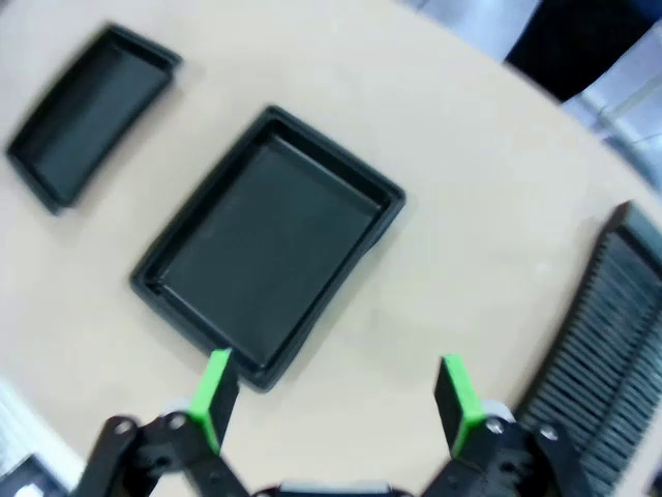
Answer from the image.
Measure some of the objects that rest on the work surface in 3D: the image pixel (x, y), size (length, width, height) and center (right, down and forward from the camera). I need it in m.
black plastic tray: [249, 264]; [0.186, 0.136, 0.029]; [-0.050, -0.005, 0.284] m
black plastic tray: [58, 148]; [0.188, 0.146, 0.026]; [-0.250, -0.141, 0.302] m

